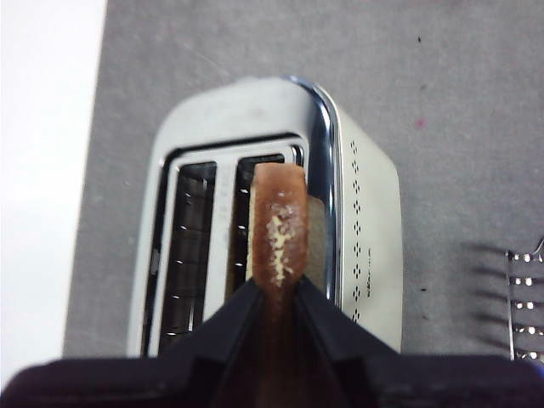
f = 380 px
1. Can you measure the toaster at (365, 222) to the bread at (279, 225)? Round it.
Roughly 16 cm in a straight line.
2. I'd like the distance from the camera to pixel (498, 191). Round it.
34 cm from the camera.
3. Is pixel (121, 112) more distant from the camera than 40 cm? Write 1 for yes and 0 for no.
1
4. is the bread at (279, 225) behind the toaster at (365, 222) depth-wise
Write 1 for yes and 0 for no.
0
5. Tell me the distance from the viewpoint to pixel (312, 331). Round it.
9 cm, roughly.
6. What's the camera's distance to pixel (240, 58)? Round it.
The depth is 52 cm.
